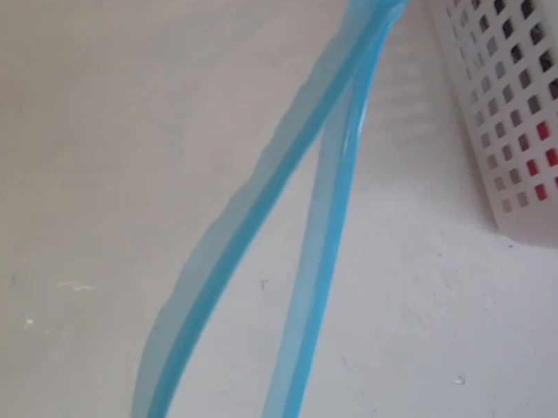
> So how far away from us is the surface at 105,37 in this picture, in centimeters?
Looks like 24.9cm.
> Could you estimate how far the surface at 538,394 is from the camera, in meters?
Close to 0.271m.
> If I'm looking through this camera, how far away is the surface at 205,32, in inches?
10.5in, roughly.
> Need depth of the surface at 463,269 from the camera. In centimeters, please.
27.5cm.
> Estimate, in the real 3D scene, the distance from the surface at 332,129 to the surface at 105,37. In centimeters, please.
Just about 13.1cm.
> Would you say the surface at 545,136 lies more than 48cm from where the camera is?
no
